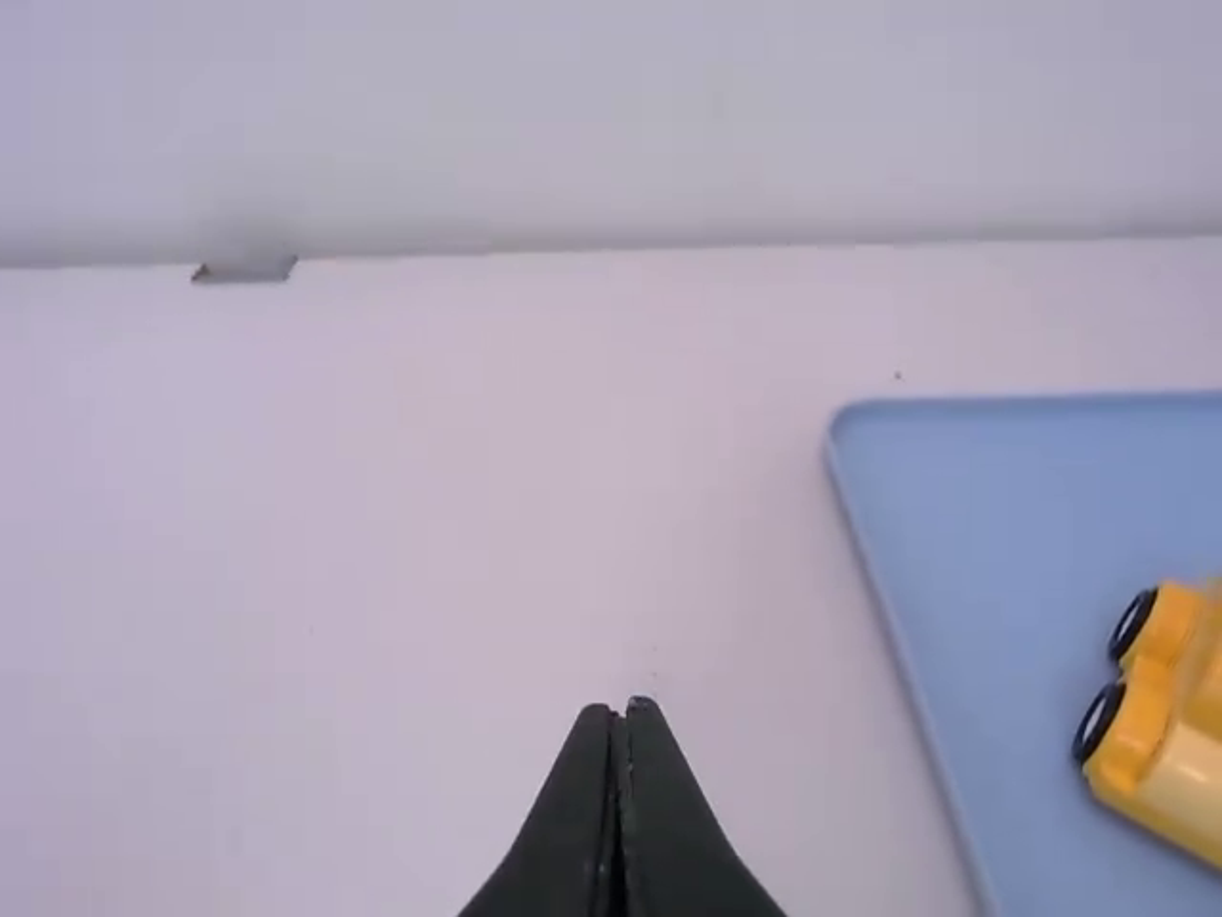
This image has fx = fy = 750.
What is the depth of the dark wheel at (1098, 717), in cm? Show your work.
Physical size ~ 2.8 cm
Edges: (1077, 761), (1116, 683)
Size in the image = sqrt((1116 - 1077)**2 + (761 - 683)**2) = 87 px
Depth = focal length * physical size / size in the image = 750 * 2.8 / 87 = 24.1 cm
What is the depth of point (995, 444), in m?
0.36
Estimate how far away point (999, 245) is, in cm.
52.8
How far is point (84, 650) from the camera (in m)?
0.28
